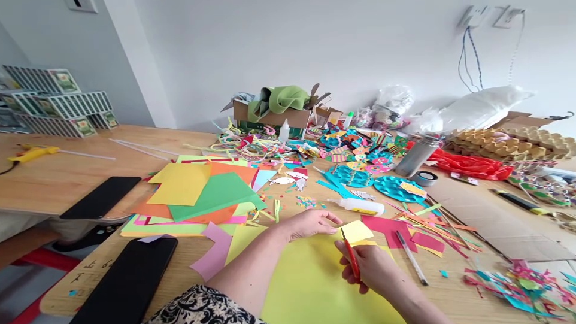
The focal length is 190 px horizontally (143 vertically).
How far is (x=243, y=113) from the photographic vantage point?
763 mm

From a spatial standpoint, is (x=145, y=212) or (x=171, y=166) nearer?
(x=145, y=212)

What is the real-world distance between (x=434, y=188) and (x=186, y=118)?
1561 millimetres

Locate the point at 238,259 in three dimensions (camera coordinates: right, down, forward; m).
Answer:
(-0.074, 0.192, 0.265)

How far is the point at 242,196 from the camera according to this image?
0.464 meters

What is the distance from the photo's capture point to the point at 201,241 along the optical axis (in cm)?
34.5

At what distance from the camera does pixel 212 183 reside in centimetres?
49.1

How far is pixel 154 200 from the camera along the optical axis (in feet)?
1.389

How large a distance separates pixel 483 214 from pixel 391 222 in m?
0.306

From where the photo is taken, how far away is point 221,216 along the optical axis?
39.9 centimetres

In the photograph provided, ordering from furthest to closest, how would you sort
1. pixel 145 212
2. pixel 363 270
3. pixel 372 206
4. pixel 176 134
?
1. pixel 176 134
2. pixel 372 206
3. pixel 145 212
4. pixel 363 270

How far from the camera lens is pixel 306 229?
0.316 m

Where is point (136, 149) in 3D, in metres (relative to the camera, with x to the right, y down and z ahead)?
(-0.534, -0.057, 0.658)

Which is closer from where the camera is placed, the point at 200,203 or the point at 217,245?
the point at 217,245

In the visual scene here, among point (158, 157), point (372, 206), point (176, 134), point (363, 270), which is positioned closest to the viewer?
point (363, 270)

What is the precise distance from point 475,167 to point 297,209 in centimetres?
72.2

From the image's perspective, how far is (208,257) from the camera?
12.40 inches

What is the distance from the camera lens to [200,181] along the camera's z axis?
0.490m

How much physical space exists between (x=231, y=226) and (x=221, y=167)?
26.0 cm

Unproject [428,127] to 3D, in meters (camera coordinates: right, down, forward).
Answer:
(0.761, -0.246, 1.050)

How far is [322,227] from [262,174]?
0.290 metres

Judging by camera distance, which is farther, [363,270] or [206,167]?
[206,167]

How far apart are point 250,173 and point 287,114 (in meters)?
0.376
